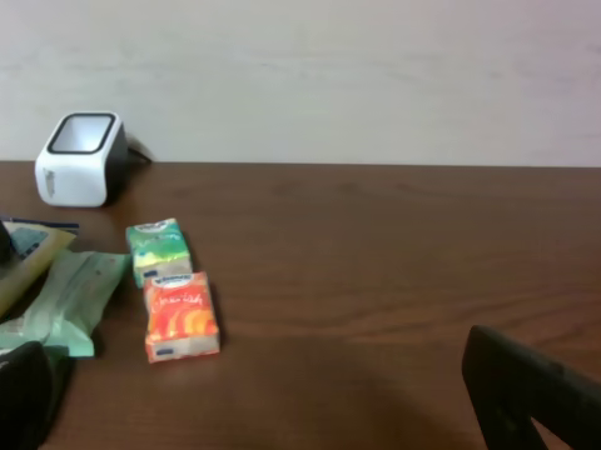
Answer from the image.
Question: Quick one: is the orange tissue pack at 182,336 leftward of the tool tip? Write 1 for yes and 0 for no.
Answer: 1

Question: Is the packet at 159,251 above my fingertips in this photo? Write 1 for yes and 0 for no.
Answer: 1

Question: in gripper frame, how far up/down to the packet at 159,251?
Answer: Down 107 millimeters

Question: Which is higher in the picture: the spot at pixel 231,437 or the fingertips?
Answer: The fingertips

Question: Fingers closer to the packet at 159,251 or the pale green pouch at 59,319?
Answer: The pale green pouch

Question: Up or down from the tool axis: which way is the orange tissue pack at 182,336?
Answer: Down

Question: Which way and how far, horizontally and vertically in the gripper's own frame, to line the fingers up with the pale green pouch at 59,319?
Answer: Left 136 millimeters and down 113 millimeters

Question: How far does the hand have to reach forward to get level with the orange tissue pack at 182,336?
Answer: 156 millimeters

